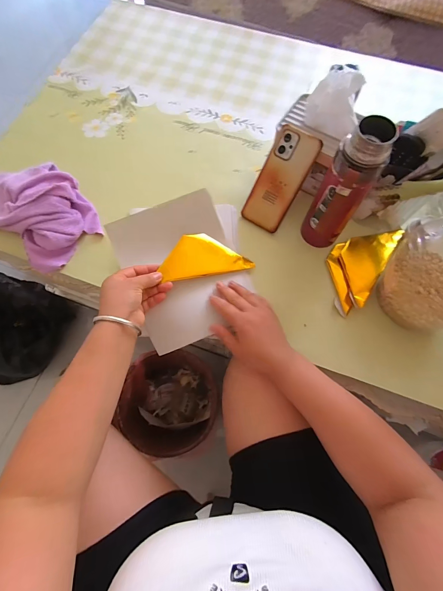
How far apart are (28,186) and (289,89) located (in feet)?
1.917

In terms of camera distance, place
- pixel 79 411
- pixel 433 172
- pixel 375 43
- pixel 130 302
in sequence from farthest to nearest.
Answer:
pixel 375 43 → pixel 433 172 → pixel 130 302 → pixel 79 411

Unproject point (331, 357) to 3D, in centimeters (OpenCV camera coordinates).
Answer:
(17.4, 9.9, 45.9)

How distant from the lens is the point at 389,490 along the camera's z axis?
31.3 centimetres

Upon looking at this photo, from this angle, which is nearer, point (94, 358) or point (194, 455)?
point (94, 358)

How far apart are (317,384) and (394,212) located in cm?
35.2

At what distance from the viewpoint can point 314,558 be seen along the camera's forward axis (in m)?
0.265

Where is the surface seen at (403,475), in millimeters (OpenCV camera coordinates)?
(197, 194, 312)

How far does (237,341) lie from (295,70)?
25.92 inches

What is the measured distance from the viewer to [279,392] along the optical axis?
1.329 feet

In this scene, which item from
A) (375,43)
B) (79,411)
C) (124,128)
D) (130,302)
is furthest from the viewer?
(375,43)

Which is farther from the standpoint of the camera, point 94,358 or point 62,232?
point 62,232

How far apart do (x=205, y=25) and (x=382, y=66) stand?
0.444 m

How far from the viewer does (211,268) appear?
487 mm

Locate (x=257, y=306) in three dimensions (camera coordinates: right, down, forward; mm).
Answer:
(54, 17, 432)

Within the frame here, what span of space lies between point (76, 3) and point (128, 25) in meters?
1.765

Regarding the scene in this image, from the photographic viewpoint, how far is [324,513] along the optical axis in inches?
17.32

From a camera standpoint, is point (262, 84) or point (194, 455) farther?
point (194, 455)

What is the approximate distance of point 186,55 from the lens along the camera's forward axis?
69.9 cm

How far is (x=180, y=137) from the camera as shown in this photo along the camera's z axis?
61.3 centimetres

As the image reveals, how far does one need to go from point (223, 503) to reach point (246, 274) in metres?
0.352

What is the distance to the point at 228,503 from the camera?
0.426 metres

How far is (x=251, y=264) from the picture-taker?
0.506 meters
